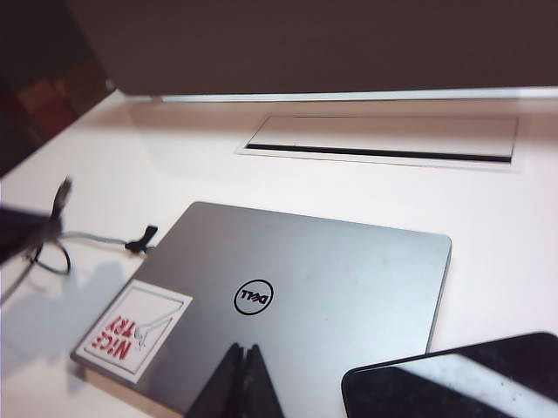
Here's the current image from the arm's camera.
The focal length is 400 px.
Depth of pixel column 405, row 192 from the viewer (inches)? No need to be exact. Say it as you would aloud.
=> eighteen inches
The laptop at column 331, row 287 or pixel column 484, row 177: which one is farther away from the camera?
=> pixel column 484, row 177
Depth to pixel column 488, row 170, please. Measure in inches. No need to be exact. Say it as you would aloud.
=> eighteen inches
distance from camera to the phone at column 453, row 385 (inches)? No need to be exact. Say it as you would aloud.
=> eleven inches
